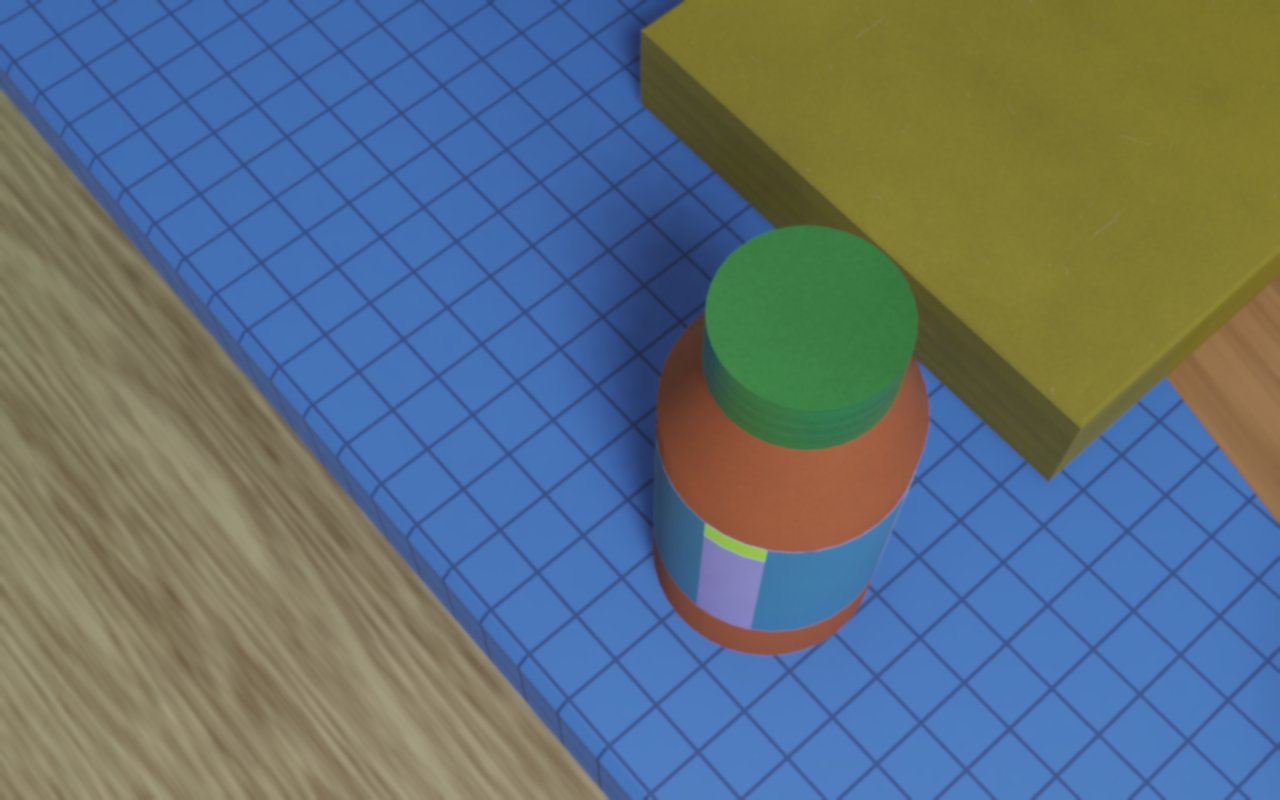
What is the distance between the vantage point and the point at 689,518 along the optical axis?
25.0cm

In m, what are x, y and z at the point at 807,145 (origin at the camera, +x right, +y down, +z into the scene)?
(0.033, -0.051, 0.312)

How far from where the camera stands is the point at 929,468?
310 millimetres

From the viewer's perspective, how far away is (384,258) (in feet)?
1.087

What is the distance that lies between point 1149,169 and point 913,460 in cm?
10.7

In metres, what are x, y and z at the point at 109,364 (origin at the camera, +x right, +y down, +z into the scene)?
(-0.415, -0.028, 1.221)

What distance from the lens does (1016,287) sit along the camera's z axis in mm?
297

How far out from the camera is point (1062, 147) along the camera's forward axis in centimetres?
31.2

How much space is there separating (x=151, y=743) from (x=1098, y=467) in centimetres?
91.9

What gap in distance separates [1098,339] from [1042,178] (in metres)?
0.037

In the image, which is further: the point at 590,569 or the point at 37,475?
the point at 37,475

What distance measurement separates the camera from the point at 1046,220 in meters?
0.304

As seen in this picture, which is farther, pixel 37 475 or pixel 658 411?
pixel 37 475

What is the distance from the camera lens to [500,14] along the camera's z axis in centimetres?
36.1

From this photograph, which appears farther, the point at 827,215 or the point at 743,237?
the point at 743,237

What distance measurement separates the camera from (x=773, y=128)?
0.314 m

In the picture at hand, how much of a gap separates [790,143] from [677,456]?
0.319 feet
